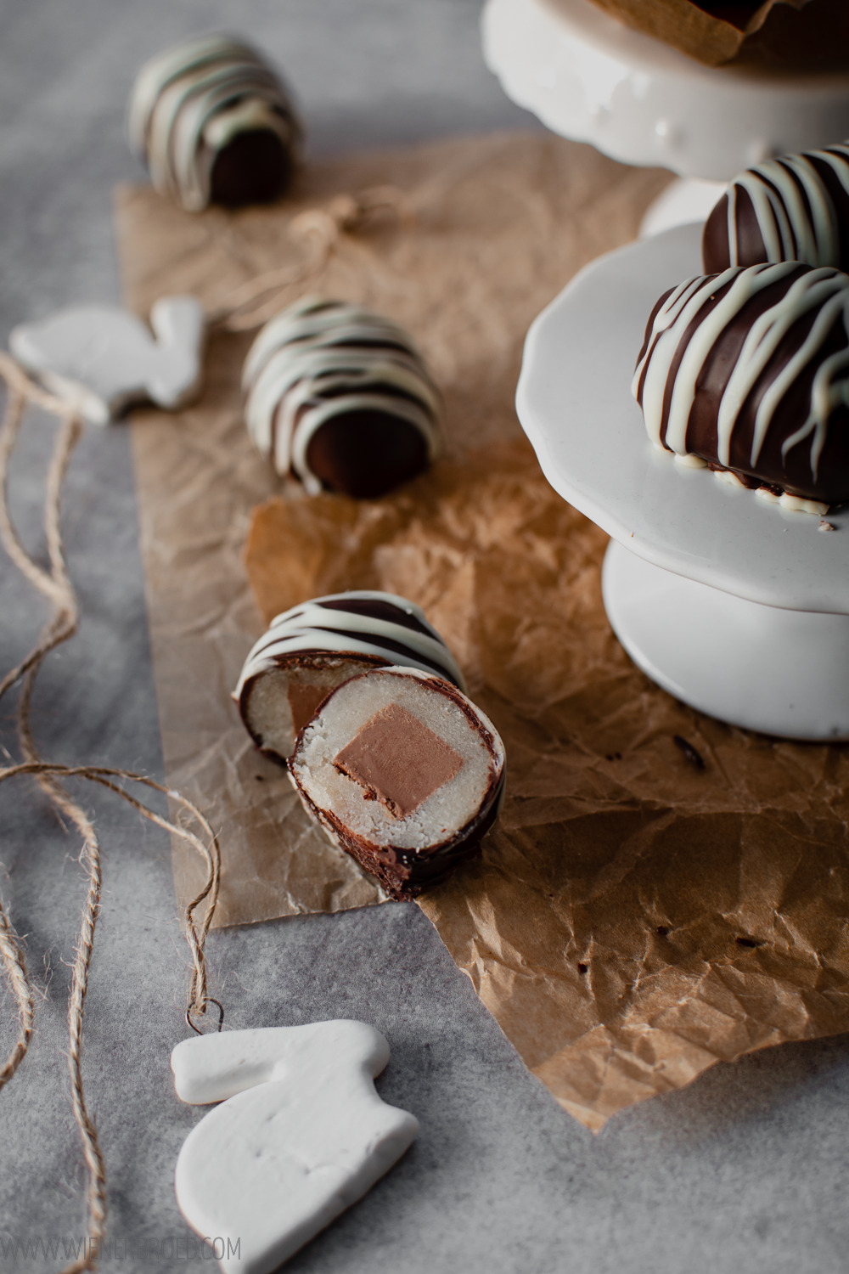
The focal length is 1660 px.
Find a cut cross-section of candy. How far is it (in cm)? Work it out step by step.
Location: (402, 775)
Edges: (356, 678), (446, 871)
Size in the image = √((446 − 356)² + (871 − 678)²) = 213 px
Physical size ≈ 3.3 cm
Depth = focal length × physical size ÷ size in the image = 1660 × 3.3 ÷ 213 = 25.7 cm
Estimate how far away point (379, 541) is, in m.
0.32
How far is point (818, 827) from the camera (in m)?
0.27
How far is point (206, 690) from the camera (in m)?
0.30
